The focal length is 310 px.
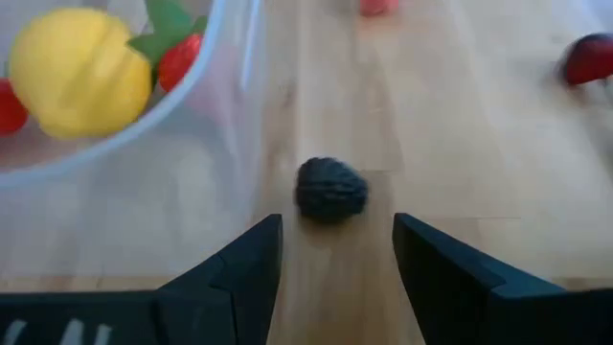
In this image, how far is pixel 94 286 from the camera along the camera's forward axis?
4.25 inches

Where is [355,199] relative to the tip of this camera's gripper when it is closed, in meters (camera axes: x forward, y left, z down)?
(0.004, -0.005, -0.009)

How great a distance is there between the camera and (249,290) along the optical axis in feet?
0.229

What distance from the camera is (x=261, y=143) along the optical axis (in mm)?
140

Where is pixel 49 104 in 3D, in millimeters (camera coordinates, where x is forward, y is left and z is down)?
(106, 91, -24)

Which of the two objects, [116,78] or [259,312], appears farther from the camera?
[116,78]

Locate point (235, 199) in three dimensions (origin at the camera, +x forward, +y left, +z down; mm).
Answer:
(126, 31, 10)

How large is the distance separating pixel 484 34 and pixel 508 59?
0.022m

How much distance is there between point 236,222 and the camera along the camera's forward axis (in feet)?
0.398

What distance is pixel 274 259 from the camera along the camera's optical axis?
9.1cm

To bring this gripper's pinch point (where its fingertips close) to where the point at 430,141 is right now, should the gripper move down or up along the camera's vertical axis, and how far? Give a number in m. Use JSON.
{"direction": "up", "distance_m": 0.033}

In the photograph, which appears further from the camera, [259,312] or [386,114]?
[386,114]

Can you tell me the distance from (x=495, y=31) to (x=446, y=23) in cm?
2.9

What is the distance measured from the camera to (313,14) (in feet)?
0.610

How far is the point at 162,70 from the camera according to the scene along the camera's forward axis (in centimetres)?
12.6

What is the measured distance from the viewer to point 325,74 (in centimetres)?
16.2

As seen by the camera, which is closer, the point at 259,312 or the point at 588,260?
the point at 259,312

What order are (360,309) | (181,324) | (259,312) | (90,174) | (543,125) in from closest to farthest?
(181,324), (259,312), (360,309), (90,174), (543,125)

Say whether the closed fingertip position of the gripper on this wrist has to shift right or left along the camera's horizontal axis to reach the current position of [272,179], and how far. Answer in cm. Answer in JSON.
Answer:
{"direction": "left", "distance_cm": 2.7}

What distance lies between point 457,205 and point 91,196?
0.148m

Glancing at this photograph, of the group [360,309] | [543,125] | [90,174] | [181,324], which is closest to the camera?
[181,324]

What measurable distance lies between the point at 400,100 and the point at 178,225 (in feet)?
0.382

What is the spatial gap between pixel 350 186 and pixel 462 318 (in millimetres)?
57

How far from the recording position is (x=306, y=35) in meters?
0.176

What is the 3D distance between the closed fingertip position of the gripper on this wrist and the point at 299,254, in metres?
0.020

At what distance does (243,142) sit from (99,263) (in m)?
0.071

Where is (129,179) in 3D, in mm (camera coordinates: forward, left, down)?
(128, 76, 2)
